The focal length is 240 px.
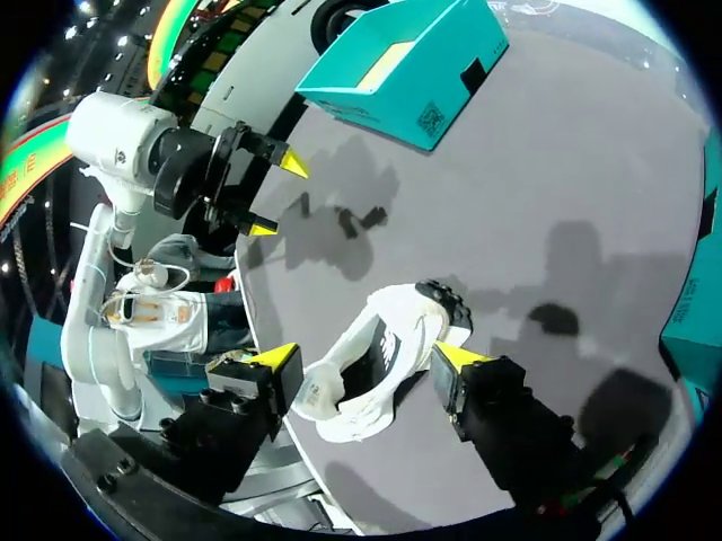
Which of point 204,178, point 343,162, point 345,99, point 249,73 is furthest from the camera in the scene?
point 249,73

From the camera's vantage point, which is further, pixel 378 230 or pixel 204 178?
pixel 378 230

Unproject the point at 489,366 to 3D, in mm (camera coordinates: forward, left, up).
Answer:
(73, -45, -39)

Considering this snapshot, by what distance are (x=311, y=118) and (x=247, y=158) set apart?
6.296 feet

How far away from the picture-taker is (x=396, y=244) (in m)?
0.341

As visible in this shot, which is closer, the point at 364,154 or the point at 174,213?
the point at 174,213

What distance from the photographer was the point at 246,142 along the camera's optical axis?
21.0 centimetres

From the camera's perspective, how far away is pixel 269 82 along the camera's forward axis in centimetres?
170.5

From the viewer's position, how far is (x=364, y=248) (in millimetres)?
382

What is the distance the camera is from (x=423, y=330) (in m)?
0.194

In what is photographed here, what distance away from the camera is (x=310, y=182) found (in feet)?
1.815

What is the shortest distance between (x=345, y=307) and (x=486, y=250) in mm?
236

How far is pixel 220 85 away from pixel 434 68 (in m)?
2.329

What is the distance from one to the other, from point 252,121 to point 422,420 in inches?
101.12

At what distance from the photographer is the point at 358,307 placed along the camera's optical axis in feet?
1.206

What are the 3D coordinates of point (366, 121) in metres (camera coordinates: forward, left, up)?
(0.394, 0.000, 0.258)

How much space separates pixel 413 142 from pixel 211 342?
152.5 centimetres

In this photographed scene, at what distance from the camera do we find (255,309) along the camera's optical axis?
2.122ft

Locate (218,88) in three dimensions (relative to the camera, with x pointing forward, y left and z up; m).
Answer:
(1.466, 1.369, 1.585)

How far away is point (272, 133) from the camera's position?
2.099 m

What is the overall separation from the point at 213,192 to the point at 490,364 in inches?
12.22

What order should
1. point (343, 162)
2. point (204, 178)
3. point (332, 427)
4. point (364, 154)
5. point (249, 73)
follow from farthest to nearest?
point (249, 73)
point (343, 162)
point (364, 154)
point (332, 427)
point (204, 178)

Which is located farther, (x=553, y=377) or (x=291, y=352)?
(x=553, y=377)
